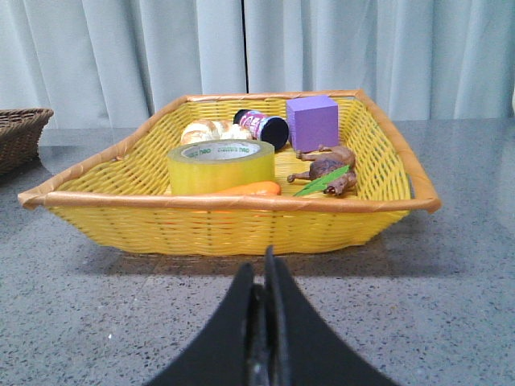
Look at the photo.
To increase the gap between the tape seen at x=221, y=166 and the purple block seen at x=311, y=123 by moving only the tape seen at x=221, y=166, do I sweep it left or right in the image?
left
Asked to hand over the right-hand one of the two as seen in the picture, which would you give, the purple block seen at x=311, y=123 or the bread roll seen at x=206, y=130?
the purple block
